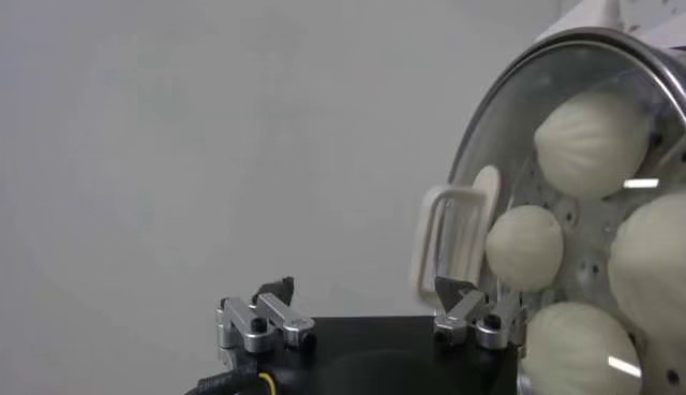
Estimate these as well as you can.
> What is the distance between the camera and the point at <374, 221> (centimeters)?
About 55.3 centimeters.
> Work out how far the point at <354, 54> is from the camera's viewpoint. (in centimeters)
About 55.7 centimeters.
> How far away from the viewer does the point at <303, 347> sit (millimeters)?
About 156 millimeters.
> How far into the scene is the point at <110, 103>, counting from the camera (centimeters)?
About 53.4 centimeters.
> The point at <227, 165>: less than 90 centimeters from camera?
Yes.
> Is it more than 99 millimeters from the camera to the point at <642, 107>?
Yes.
